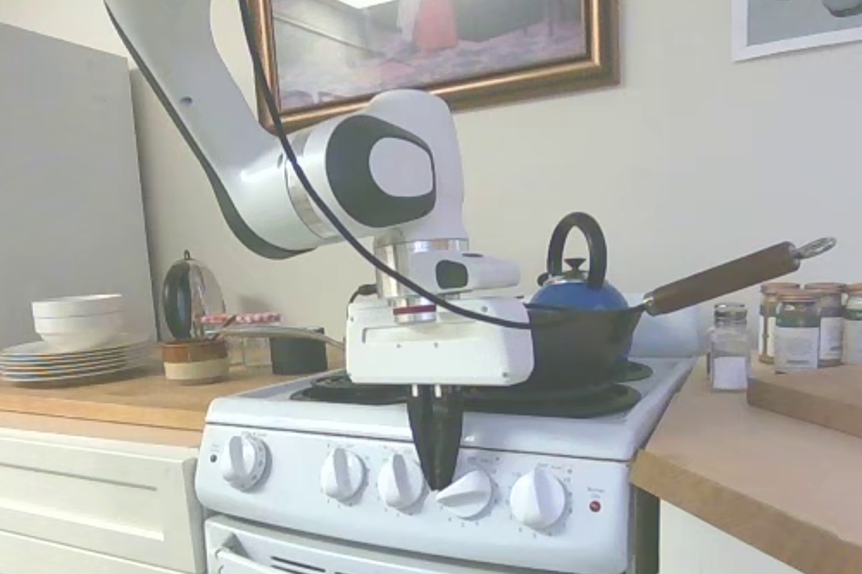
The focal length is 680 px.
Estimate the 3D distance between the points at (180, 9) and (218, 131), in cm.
9.7
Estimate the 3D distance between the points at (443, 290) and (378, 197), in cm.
10.0
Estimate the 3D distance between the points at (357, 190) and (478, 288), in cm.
12.3
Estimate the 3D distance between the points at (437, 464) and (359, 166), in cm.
27.3
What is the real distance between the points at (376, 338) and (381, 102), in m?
0.211
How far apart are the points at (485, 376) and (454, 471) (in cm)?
11.3
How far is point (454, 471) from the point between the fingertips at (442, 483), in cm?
1.7
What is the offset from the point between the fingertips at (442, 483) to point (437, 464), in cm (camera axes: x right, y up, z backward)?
-0.5, 2.0, 1.3
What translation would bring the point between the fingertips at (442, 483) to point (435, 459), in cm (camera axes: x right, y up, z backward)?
-0.7, 2.4, 1.3
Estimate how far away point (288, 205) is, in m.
0.528
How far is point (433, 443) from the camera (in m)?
0.616
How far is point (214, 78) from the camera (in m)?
0.534
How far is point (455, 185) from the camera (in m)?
0.587
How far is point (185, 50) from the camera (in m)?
0.505
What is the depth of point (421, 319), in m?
0.601
